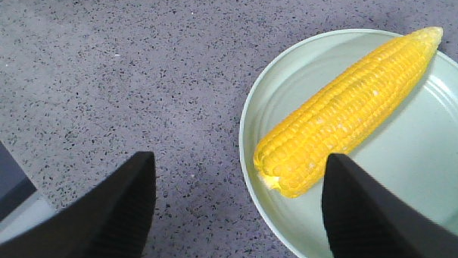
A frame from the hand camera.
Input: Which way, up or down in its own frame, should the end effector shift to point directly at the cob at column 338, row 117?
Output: Down.
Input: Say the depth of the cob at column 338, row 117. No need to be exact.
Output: Approx. 0.26 metres.
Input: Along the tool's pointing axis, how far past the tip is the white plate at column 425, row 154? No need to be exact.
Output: Approx. 0.15 metres.
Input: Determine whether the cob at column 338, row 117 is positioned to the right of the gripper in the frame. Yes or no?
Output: Yes.
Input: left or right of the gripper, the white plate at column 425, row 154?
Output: Right.
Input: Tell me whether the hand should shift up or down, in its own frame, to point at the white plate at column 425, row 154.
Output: Down.
